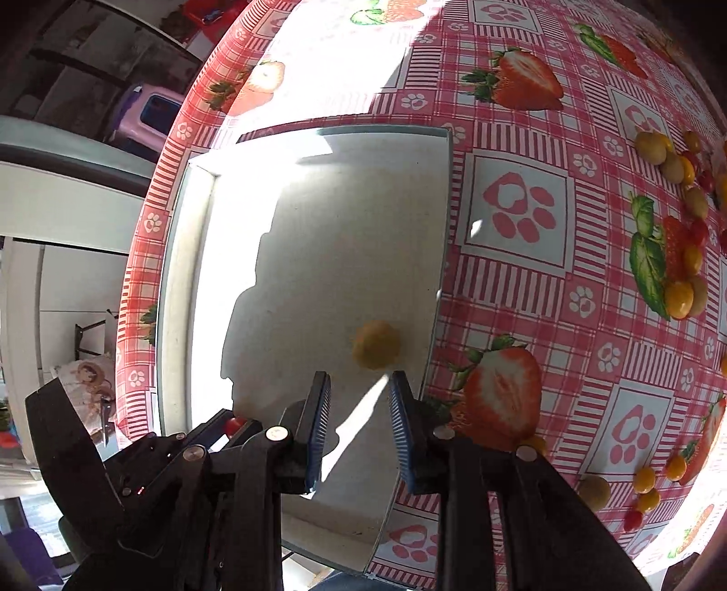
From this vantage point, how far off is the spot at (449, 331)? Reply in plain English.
The spot at (449, 331) has a depth from the camera of 0.154 m.
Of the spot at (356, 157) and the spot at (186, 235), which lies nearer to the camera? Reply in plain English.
Between the spot at (186, 235) and the spot at (356, 157), the nearer to the camera turns out to be the spot at (356, 157).
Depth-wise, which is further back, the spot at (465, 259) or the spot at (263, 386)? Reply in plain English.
Comparing the spot at (263, 386) and the spot at (465, 259), the more distant object is the spot at (263, 386).
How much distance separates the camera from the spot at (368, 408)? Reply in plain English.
The camera's distance to the spot at (368, 408) comes out to 0.166 m.
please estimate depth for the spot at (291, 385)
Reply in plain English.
The distance between the lens and the spot at (291, 385) is 0.184 m.
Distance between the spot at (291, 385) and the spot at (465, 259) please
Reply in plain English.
The distance from the spot at (291, 385) to the spot at (465, 259) is 0.138 m.
